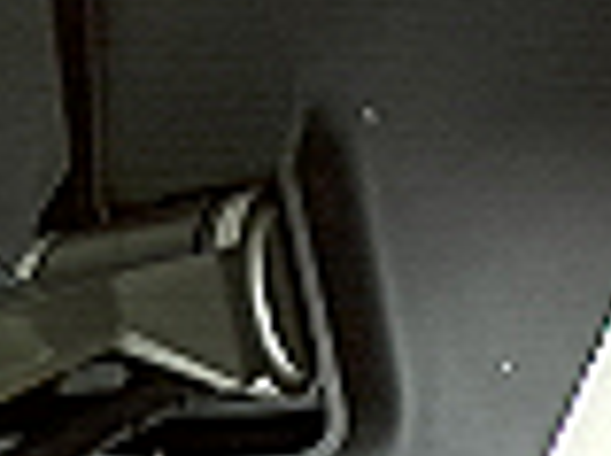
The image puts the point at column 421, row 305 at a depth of 16.3in.
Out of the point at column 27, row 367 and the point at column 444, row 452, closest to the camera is the point at column 27, row 367.
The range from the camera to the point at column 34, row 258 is 17.3in.
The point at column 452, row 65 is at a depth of 16.2in.
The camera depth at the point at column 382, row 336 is 16.6in.
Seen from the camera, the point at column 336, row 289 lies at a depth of 16.9in.
